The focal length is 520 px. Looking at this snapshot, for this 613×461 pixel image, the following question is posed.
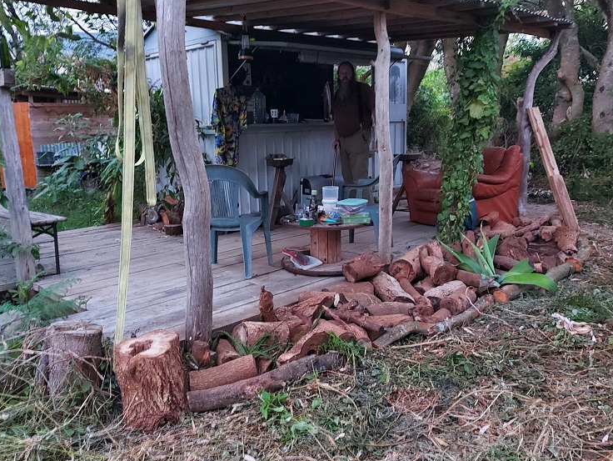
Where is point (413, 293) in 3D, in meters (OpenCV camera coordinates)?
(0.82, 0.48, 4.06)

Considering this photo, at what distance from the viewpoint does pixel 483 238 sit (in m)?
4.70

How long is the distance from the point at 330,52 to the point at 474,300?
13.0 ft

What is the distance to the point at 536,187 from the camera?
9.12 m

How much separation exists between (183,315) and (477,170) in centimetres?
319

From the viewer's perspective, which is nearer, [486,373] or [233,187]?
[486,373]

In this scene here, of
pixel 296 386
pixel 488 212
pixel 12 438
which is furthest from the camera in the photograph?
pixel 488 212

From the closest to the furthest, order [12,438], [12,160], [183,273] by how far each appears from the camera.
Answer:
[12,438], [12,160], [183,273]

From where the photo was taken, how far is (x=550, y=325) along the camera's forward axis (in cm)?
353

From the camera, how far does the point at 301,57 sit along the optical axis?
638cm

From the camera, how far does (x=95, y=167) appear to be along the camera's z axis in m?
8.84

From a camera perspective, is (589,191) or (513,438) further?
(589,191)

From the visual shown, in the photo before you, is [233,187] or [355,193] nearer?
[233,187]

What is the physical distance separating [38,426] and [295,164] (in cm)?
503

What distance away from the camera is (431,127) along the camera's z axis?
1362 cm

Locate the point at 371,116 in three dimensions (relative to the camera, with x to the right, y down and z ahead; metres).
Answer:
(0.84, -1.49, 6.70)

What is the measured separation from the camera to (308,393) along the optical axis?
2771 mm

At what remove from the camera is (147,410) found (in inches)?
99.3

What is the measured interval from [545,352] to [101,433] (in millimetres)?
2569

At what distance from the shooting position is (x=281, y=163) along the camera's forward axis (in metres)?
5.92

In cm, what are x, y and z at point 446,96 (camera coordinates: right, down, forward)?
(448, -430, 1656)

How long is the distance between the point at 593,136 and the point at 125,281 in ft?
28.1

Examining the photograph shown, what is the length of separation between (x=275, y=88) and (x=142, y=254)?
10.9ft
